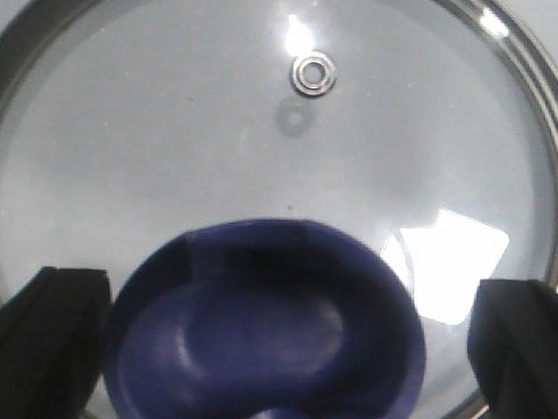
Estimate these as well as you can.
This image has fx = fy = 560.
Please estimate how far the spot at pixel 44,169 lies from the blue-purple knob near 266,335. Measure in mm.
83
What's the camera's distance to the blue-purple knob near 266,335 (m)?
0.115
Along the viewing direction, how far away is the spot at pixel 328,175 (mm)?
157
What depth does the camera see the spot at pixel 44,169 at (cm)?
15.6
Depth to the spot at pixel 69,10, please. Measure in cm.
14.1
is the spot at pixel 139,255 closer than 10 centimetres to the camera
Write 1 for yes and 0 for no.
0
